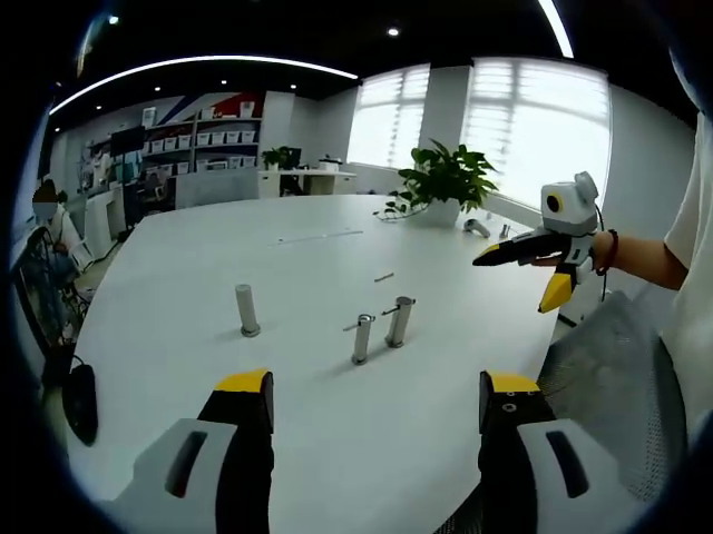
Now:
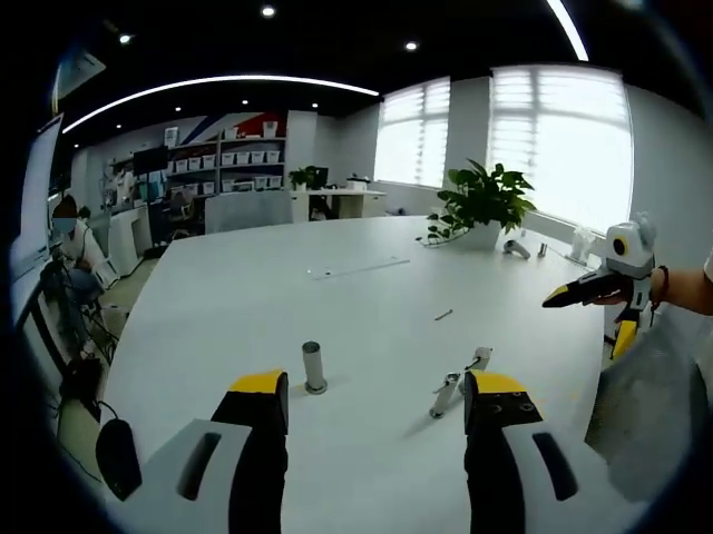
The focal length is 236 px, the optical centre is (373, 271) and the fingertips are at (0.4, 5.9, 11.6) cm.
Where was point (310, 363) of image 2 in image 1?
[243, 306]
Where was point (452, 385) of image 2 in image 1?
[366, 327]
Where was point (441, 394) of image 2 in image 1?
[357, 337]
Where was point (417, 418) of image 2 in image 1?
[339, 362]
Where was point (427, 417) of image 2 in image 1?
[348, 363]
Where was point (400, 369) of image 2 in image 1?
[330, 319]
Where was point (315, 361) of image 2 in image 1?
[248, 304]
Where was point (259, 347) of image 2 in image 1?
[209, 301]
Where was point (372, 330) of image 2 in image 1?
[312, 287]
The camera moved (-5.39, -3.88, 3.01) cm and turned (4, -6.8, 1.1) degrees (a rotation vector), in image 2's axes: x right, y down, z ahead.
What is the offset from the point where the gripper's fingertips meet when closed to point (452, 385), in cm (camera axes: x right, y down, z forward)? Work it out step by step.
In image 1: (366, 327)
Lens distortion: too large to triangulate
Estimated depth ≈ 19.8 cm
Right of the camera ≈ 7.6 cm
Down from the camera ≈ 11.0 cm
Offset = (right, down, depth) - fingertips = (7.6, 11.0, 19.8) - (0.4, 5.9, 11.6) = (7.2, 5.1, 8.2) cm
Would closing now pinch that exact spot? no
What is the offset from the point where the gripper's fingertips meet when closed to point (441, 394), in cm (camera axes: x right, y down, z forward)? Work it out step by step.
In image 1: (357, 337)
Lens distortion: too large to triangulate
Estimated depth ≈ 20.6 cm
Right of the camera ≈ 6.9 cm
Down from the camera ≈ 12.3 cm
Offset = (right, down, depth) - fingertips = (6.9, 12.3, 20.6) - (0.4, 5.9, 11.6) = (6.5, 6.4, 9.0) cm
Would closing now pinch that exact spot? no
